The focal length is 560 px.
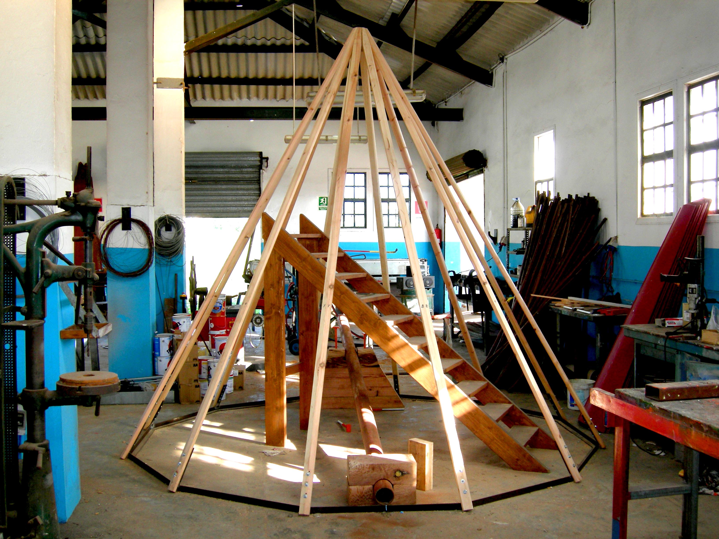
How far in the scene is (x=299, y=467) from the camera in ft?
13.4

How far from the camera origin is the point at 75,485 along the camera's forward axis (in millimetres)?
3387

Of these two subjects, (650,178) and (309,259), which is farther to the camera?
(650,178)

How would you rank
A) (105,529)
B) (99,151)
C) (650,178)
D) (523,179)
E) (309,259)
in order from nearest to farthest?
(105,529) < (309,259) < (650,178) < (523,179) < (99,151)

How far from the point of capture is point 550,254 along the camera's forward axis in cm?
677

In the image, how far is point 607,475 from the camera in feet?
12.8

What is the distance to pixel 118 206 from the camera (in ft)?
20.7

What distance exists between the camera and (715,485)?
364cm

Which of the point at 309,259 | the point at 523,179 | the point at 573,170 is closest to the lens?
the point at 309,259

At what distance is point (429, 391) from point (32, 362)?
7.68 ft

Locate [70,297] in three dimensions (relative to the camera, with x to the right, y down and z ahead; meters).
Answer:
(-1.98, 0.19, 3.86)

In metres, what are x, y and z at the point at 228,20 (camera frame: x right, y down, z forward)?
(-2.63, -5.01, 11.32)

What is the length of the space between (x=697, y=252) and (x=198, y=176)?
416 inches

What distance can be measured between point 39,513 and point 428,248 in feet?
37.5

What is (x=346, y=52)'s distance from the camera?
4.45m

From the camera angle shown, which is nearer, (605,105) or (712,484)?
(712,484)

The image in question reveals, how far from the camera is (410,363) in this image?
12.6 ft

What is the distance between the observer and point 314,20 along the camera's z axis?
6316 millimetres

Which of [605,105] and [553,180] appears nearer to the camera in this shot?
[605,105]

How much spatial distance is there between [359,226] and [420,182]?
6.10 ft

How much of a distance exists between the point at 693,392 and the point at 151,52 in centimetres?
616

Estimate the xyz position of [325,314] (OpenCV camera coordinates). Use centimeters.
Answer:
(-22, 28, 355)

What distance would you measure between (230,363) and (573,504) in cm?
307
